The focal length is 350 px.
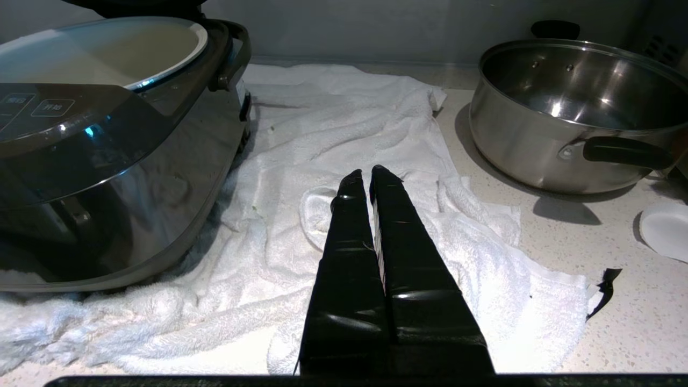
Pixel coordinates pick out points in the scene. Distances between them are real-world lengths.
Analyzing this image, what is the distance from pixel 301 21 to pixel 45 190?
525 millimetres

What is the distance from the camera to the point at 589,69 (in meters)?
0.457

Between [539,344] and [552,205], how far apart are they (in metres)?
0.180

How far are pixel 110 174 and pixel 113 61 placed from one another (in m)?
0.311

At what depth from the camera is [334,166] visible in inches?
17.14

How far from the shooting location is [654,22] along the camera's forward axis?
1.609ft

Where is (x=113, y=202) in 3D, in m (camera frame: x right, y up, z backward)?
(-0.156, -0.005, -0.231)

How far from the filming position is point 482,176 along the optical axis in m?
0.426

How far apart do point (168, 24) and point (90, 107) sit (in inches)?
10.90

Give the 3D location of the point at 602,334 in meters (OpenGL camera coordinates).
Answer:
(0.224, -0.120, -0.295)

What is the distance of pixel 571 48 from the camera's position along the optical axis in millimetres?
456

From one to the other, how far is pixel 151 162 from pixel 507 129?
353mm

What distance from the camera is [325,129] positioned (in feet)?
1.597

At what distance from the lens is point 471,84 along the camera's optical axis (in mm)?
578

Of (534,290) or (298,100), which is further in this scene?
(298,100)

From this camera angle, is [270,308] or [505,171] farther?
[505,171]

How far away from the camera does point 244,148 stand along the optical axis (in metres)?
0.461

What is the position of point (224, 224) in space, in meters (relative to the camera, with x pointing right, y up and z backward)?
(-0.128, -0.031, -0.368)

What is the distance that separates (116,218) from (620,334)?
1.365 ft

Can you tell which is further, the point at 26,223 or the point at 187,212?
the point at 187,212

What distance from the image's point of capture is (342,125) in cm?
49.2

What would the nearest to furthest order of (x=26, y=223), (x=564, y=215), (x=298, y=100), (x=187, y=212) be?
1. (x=26, y=223)
2. (x=187, y=212)
3. (x=564, y=215)
4. (x=298, y=100)

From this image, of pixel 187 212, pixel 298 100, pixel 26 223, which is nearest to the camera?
pixel 26 223
